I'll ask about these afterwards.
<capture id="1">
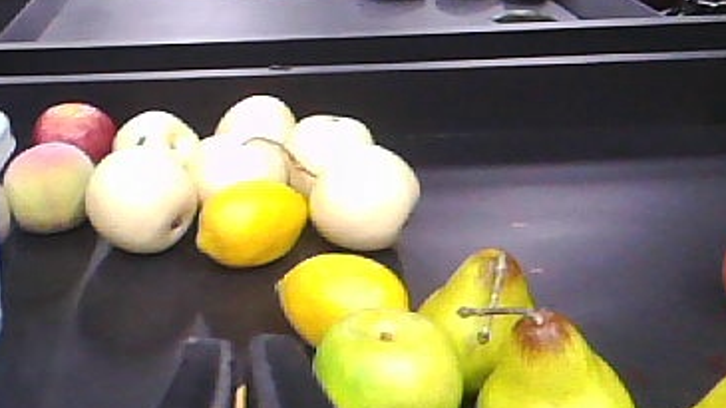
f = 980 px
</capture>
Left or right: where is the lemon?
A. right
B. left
B
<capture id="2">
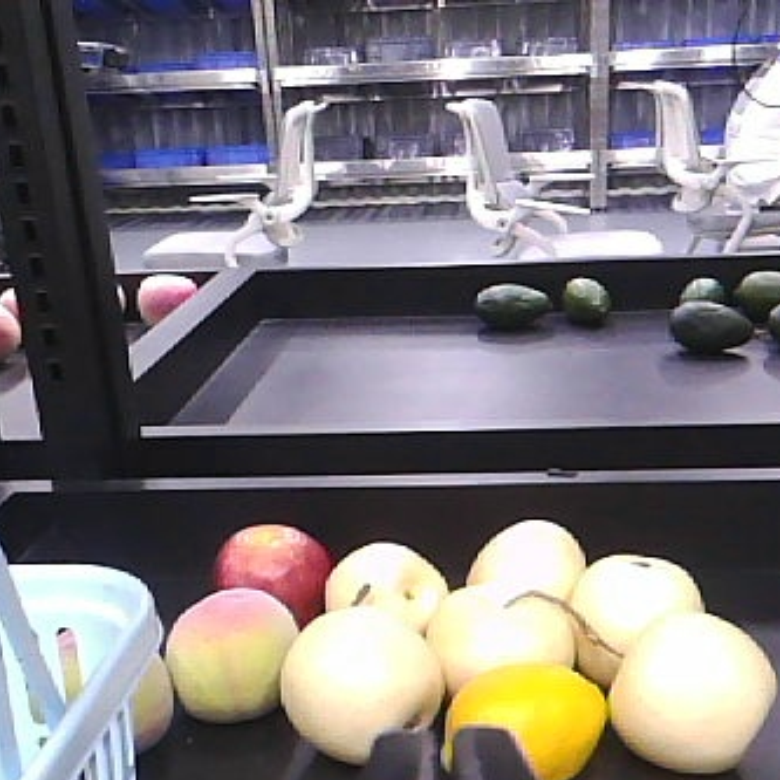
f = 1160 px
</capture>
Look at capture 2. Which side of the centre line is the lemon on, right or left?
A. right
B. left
A
